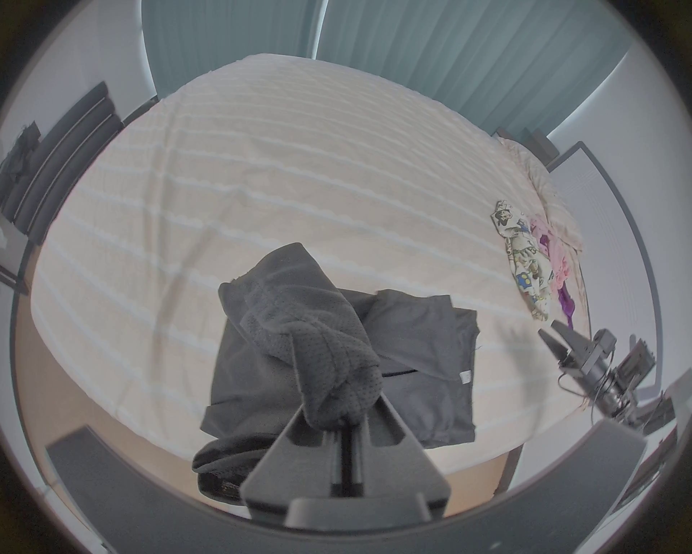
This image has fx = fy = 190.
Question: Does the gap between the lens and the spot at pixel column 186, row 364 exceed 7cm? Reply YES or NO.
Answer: YES

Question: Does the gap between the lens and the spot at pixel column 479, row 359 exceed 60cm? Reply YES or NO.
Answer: NO

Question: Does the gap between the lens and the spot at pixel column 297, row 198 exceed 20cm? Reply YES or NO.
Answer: YES

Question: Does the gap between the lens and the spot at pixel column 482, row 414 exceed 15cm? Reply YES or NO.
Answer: YES

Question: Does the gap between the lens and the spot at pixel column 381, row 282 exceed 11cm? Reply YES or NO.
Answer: YES

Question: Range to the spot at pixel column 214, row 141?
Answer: Depth: 0.284m.

